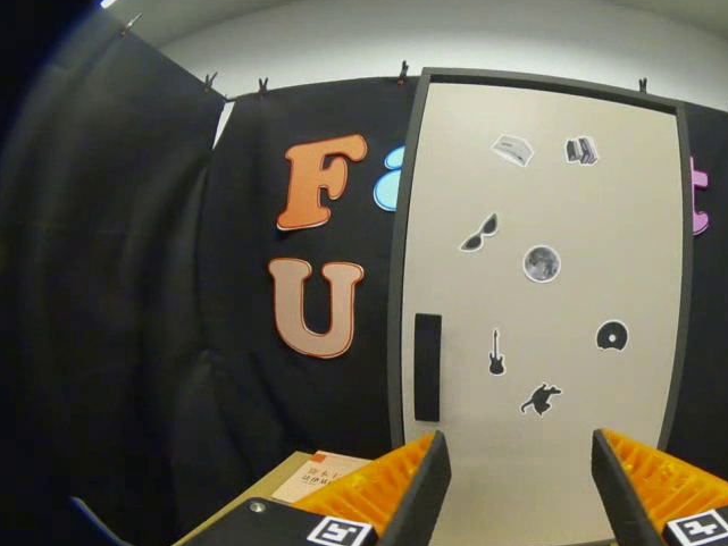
Taking depth into account, the flat cardboard box seen at column 319, row 471 and the shoe cabinet seen at column 541, row 311 are 72.9 cm apart.
How much farther the flat cardboard box seen at column 319, row 471 is than the dark vertical handle seen at column 427, row 367 from the camera: 41.1 cm.
Between the point at column 444, row 55 and the shoe cabinet seen at column 541, row 311, the one that lies farther from the camera is the point at column 444, row 55.
